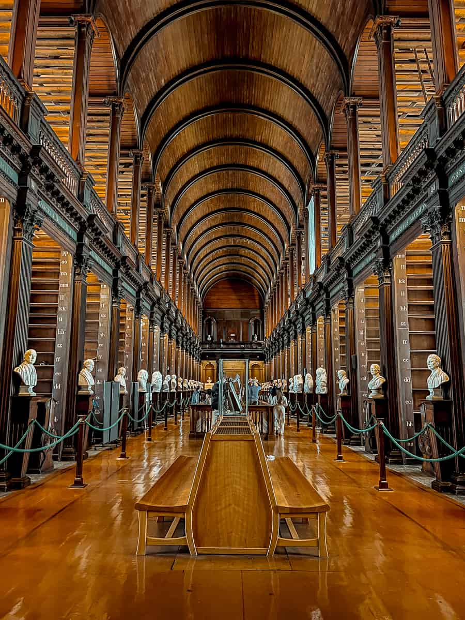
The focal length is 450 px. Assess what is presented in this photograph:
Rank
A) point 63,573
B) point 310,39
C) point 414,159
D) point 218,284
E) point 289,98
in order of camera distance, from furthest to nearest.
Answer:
1. point 218,284
2. point 289,98
3. point 310,39
4. point 414,159
5. point 63,573

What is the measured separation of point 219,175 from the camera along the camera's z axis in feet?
84.0

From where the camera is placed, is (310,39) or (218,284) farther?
(218,284)

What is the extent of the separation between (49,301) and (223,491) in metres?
8.26

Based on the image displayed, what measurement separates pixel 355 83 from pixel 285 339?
15.2 m

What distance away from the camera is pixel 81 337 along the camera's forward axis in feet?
30.7

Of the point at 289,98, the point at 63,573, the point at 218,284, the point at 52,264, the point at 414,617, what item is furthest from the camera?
the point at 218,284

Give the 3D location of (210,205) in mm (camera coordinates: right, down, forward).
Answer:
(-1459, -6758, 29391)

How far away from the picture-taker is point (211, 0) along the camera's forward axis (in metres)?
13.0

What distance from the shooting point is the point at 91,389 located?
920 cm

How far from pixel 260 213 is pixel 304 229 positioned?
962cm

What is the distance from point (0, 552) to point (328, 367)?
11847 millimetres

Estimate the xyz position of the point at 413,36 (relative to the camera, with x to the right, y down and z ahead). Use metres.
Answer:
(4.17, -6.28, 10.41)

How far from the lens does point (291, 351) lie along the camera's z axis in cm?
2325

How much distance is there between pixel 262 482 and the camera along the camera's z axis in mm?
3467

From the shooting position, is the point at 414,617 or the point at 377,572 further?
the point at 377,572

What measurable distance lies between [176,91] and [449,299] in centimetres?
1376

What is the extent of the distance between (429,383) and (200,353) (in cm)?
3585

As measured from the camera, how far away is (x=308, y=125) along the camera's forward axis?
57.0 feet

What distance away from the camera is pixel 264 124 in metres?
19.9

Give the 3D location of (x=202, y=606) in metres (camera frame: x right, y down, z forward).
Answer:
(-0.17, 1.64, 2.50)

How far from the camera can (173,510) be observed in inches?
123
